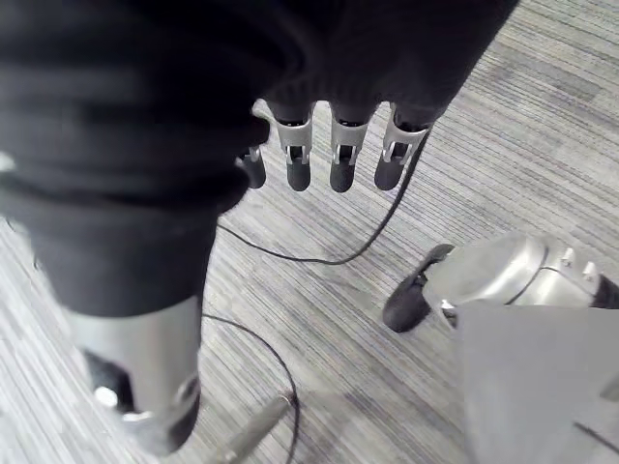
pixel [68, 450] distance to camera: 80.5 cm
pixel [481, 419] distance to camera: 13.9 cm
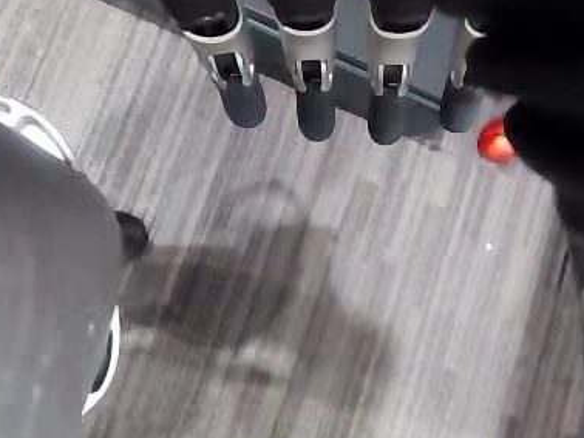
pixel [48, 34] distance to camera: 60.1 cm
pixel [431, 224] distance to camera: 64.2 cm
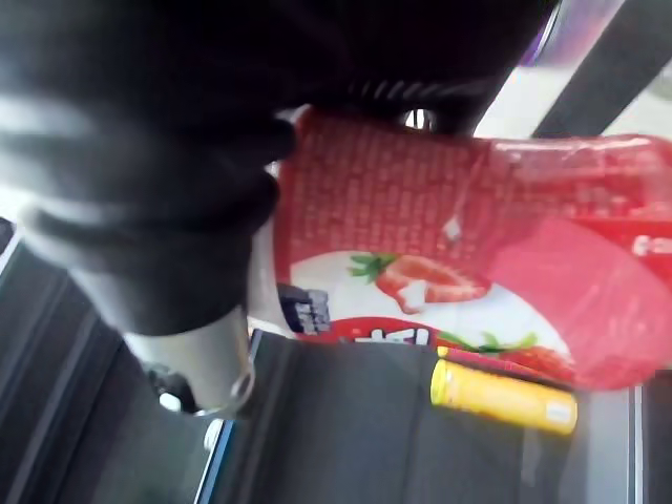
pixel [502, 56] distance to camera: 6.1 cm
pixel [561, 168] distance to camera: 6.5 cm
